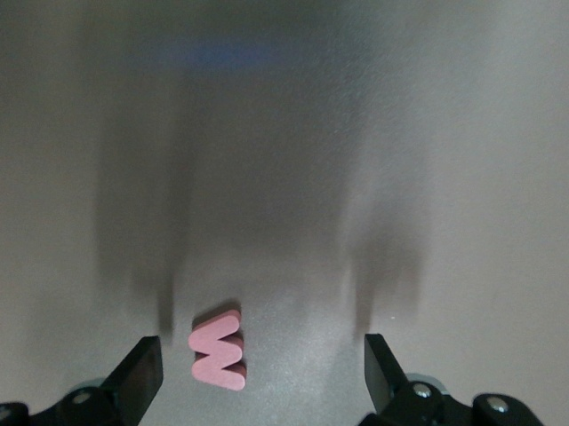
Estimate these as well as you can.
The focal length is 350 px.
> What distance separates pixel (297, 77) from the camera?
1: 9.8 centimeters
2: 15.5 centimeters
2
> is pixel (211, 35) closer than 7.5 centimeters to the camera
1: Yes
2: No
2
> Estimate the distance from the camera to pixel (520, 19).
1: 25.4 centimeters
2: 15.4 centimeters
2
> More than 35 centimeters between the camera and pixel (26, 67)?
1: Yes
2: No
2
> how far away is pixel (211, 35) from pixel (297, 77)
1: 3.0 centimeters
2: 4.3 centimeters
2
> Estimate, in the real 3D scene, the distance from pixel (121, 65) to pixel (76, 276).
1: 6.9 centimeters
2: 10.0 centimeters
3: 14.6 centimeters
2
> distance from camera to pixel (500, 19)?
1: 3.8 centimeters
2: 15.4 centimeters
3: 7.6 centimeters
4: 1.9 centimeters
2
> Quick one: depth of pixel (76, 276)?
1: 33.9 centimeters
2: 16.1 centimeters
2
